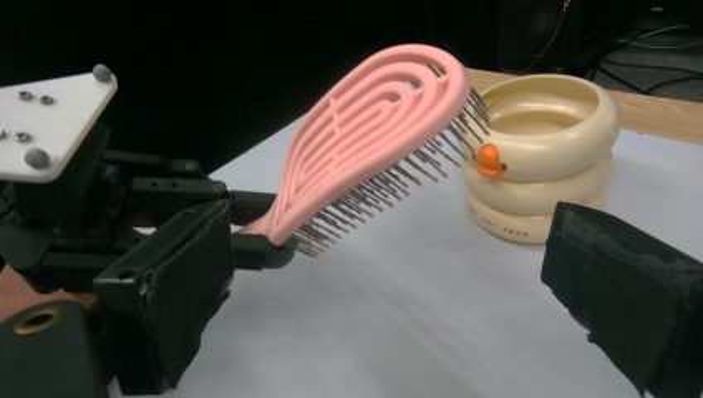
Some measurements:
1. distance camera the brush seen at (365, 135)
0.145 m
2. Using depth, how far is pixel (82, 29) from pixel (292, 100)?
0.603 m
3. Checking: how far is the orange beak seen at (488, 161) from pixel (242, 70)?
1.051 m
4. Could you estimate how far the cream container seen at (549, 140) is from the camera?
0.217 m
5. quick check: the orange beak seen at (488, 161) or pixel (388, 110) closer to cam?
pixel (388, 110)
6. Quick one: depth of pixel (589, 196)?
0.245 m
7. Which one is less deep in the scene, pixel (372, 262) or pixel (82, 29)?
pixel (372, 262)
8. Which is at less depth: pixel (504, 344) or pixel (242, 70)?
pixel (504, 344)
